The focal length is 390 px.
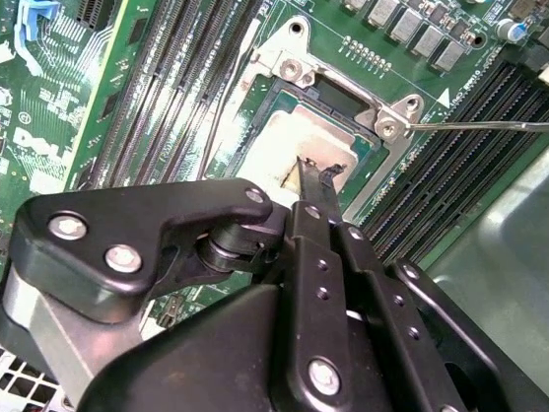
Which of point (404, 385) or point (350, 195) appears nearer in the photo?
point (404, 385)

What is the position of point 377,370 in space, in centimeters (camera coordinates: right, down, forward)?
(2.1, 3.3, 7.8)

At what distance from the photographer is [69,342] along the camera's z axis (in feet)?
0.205

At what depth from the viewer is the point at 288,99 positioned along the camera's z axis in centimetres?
15.5

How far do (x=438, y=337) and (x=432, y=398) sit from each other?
41 millimetres

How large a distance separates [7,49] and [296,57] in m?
0.113

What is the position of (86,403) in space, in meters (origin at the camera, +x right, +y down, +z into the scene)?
(-0.025, 0.026, 0.051)

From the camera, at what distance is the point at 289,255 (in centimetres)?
9.5

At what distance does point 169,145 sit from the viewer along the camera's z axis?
0.550ft

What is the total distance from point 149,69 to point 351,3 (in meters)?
0.079

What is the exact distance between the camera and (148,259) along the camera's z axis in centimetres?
7.2

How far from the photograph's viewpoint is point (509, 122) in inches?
4.55

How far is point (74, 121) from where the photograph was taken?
0.545 feet

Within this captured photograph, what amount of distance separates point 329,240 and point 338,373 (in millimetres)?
51

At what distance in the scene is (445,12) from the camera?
0.467ft

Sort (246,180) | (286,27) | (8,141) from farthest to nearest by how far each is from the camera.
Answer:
(8,141), (286,27), (246,180)

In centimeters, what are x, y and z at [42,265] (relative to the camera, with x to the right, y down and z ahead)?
(-3.8, 1.0, 6.4)

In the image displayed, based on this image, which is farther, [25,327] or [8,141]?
[8,141]

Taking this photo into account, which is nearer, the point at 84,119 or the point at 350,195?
the point at 84,119

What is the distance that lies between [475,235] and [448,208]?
19 millimetres

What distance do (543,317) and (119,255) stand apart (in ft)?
0.486

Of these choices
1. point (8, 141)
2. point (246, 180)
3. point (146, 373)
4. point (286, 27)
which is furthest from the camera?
point (8, 141)

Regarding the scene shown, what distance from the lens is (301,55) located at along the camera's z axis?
149 mm
